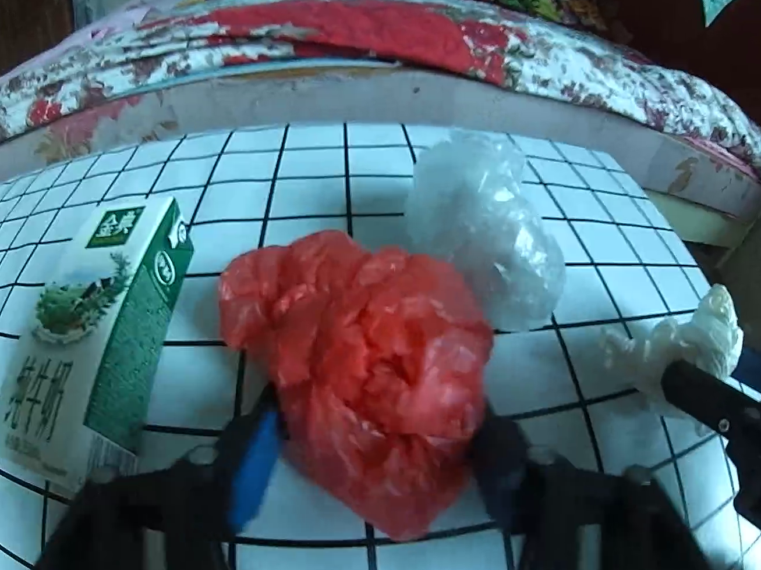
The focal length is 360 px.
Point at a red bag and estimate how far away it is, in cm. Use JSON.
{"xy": [372, 347], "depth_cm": 8.9}
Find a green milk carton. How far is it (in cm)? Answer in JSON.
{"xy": [90, 371], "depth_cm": 8.5}
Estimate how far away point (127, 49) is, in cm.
23.9
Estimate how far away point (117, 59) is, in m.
0.237
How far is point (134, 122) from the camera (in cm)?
27.7
